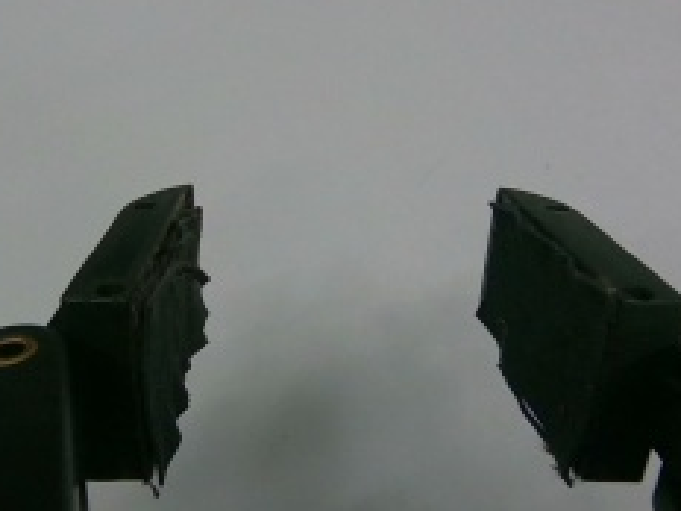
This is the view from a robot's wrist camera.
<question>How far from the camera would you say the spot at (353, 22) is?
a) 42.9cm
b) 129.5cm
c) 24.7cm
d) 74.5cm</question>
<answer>c) 24.7cm</answer>
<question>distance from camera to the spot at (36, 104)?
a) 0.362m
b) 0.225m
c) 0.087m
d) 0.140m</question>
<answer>b) 0.225m</answer>
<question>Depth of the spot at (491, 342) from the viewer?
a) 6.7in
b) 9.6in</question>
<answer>a) 6.7in</answer>
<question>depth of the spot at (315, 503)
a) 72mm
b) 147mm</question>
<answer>b) 147mm</answer>
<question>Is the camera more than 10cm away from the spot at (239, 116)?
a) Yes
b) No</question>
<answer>a) Yes</answer>
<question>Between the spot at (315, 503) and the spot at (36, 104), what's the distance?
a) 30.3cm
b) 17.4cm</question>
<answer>b) 17.4cm</answer>
